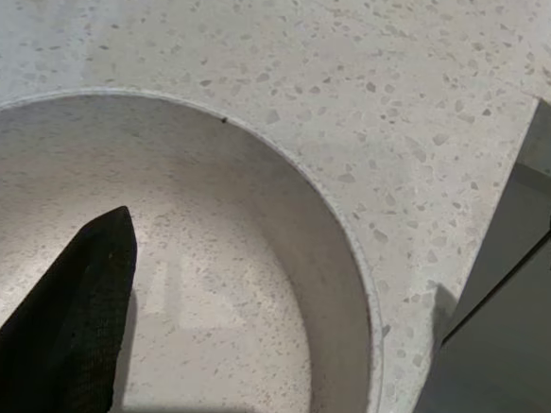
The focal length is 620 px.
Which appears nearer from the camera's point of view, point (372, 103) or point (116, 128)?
point (116, 128)

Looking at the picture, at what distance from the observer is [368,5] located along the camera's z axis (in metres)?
0.238

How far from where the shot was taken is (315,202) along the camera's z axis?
0.132m

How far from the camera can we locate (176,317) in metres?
0.174

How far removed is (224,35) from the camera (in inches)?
8.97

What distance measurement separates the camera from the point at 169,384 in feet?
0.543

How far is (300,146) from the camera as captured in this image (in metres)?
0.205

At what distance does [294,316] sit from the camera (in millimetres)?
175

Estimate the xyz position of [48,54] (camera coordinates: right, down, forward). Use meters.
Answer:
(-0.079, -0.053, 0.222)

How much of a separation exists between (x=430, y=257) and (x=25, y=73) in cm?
14.9

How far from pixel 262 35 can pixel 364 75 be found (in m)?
0.040

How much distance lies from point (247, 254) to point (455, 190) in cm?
7.2

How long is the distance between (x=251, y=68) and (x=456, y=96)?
0.073 metres

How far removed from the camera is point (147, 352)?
0.169m

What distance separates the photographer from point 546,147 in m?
0.235

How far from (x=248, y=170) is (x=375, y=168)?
0.212ft

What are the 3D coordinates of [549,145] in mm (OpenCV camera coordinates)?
(105, -23, 233)

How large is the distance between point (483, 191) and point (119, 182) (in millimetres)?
114

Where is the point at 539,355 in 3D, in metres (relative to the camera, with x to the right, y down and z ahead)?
(0.189, 0.108, 0.428)

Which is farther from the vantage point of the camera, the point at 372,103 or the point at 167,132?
the point at 372,103
